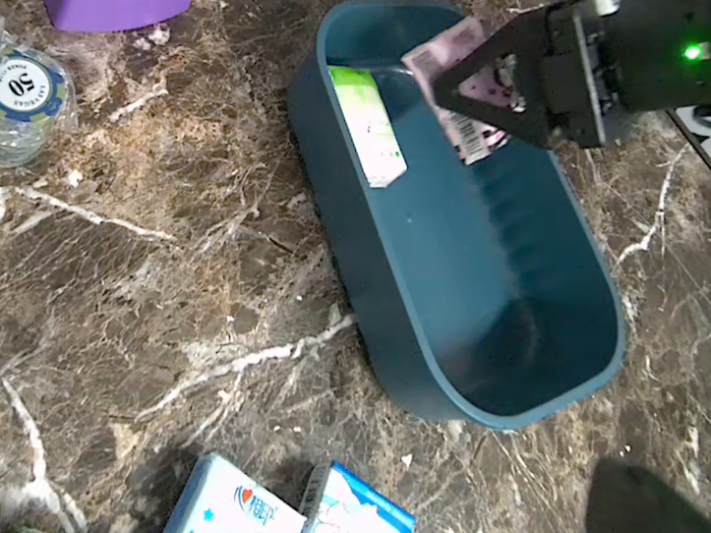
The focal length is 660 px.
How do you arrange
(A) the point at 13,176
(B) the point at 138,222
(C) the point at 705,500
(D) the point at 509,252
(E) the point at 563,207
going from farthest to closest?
(C) the point at 705,500 > (D) the point at 509,252 > (E) the point at 563,207 > (B) the point at 138,222 > (A) the point at 13,176

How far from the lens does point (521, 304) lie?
0.479 m

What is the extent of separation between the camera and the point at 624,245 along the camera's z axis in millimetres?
579

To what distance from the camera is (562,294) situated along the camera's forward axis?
0.460 meters

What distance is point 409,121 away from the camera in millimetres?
482

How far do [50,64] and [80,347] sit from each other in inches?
5.13

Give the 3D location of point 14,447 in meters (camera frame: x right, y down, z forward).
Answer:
(-0.152, 0.073, 0.298)

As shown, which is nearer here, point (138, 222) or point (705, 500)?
point (138, 222)

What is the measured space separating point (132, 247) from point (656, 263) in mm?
439

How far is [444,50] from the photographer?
1.217ft

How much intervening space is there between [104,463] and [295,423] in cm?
10.2

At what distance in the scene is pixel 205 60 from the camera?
40.7 cm

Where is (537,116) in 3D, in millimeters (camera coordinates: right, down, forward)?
(88, -71, 332)

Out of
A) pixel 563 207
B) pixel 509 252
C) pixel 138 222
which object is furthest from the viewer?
pixel 509 252

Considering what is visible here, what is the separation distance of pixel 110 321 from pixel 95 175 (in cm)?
7.5

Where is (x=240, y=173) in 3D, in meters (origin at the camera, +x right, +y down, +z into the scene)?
(-0.071, -0.055, 0.398)

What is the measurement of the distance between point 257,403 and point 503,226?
21.3 centimetres

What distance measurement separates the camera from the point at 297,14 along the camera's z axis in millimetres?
461

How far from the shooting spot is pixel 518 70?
0.328 meters

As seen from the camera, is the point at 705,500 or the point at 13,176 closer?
the point at 13,176

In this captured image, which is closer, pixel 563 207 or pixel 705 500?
pixel 563 207

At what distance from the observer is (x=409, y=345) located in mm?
361

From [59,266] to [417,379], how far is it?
0.191 metres
